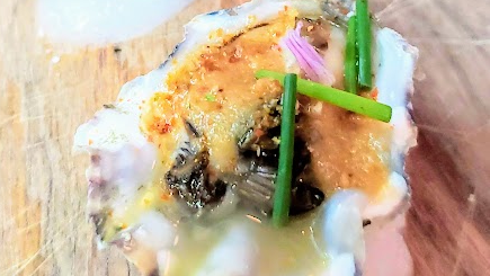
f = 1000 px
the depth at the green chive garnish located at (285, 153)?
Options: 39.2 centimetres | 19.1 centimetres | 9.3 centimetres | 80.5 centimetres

19.1 centimetres

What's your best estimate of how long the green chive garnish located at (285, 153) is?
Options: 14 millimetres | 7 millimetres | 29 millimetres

29 millimetres

